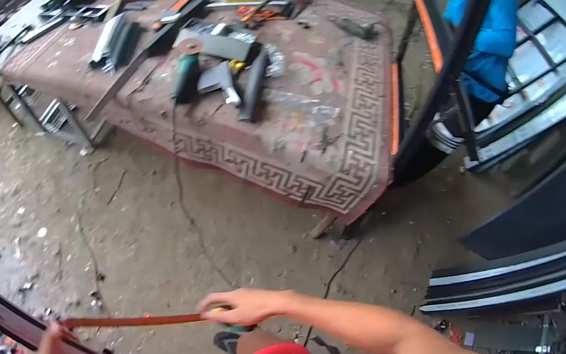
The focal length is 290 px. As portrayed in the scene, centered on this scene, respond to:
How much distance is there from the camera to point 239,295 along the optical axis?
488 millimetres

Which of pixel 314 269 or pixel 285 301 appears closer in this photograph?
pixel 285 301

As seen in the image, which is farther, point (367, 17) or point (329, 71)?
point (367, 17)

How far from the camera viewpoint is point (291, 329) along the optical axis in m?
1.32

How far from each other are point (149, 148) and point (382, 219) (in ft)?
4.79

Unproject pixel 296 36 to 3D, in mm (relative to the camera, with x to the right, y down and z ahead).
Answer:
(83, -613, 1191)

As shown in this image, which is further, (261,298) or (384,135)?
(384,135)

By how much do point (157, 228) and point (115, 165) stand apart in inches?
19.15

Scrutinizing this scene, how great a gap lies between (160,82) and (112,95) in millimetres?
183

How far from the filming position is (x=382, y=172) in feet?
2.98

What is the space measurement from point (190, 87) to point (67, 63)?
0.63 metres

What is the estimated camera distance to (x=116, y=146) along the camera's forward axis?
1.59 meters

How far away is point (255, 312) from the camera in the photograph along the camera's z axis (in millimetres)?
458

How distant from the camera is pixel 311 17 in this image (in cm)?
129.0

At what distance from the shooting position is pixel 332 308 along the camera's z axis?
1.380ft

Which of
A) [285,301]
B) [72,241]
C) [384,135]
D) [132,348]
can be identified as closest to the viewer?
[285,301]

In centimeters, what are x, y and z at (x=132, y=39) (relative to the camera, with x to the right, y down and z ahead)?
(-62.6, -61.4, 105.6)

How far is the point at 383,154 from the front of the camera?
0.94 m

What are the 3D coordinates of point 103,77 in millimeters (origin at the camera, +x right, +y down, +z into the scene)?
(-659, -389, 912)

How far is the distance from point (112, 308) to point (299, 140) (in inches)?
46.25

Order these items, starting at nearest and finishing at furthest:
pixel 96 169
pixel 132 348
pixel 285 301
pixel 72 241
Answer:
pixel 285 301 → pixel 132 348 → pixel 72 241 → pixel 96 169

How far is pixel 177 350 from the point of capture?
117.9 cm

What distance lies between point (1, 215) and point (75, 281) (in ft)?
2.51
